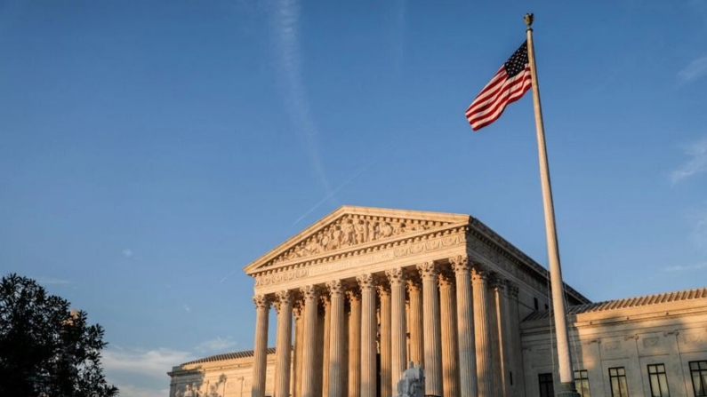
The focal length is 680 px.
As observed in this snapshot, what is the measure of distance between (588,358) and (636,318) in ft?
13.8

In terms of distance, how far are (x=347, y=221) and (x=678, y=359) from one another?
2409 centimetres

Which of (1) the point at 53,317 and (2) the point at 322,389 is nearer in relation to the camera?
(1) the point at 53,317

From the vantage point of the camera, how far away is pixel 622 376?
1767 inches

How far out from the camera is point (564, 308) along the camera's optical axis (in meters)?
21.8

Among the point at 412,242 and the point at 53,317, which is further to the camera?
the point at 412,242

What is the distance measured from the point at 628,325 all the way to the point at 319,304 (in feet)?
75.6

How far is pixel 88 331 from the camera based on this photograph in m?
29.3

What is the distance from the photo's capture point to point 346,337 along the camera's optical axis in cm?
5316

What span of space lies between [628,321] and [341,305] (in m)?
19.7

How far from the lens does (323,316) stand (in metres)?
54.9

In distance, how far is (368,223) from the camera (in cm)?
4975

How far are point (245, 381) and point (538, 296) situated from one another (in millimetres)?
28009

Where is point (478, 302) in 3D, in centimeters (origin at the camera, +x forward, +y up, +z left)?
(4500, -692, -828)

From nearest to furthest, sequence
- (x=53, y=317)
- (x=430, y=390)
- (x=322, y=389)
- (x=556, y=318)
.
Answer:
(x=556, y=318) < (x=53, y=317) < (x=430, y=390) < (x=322, y=389)

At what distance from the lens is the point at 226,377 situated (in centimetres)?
6506

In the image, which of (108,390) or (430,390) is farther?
(430,390)

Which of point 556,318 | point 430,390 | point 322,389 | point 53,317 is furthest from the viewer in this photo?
point 322,389

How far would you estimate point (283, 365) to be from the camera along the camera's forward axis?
50906 mm

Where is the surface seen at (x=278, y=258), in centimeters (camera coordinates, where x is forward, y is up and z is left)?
(5375, -473, 593)

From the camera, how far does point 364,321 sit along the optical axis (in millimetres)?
47375

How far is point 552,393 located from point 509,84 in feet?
92.5

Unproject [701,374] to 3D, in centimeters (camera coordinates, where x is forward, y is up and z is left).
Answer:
(4212, -1096, -2164)
